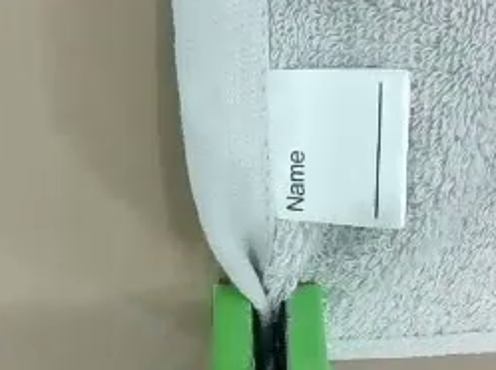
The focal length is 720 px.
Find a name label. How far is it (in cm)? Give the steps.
Pixel: (339, 148)
Edge pixels: (269, 149), (407, 149)
Apparent size = 407 − 269 = 138 px
Real size ≈ 2.8 cm
Distance from the camera = focal length × real size / apparent size = 720 × 2.8 / 138 = 14.6 cm
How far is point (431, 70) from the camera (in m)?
0.139
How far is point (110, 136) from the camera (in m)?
0.139
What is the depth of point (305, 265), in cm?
15.3
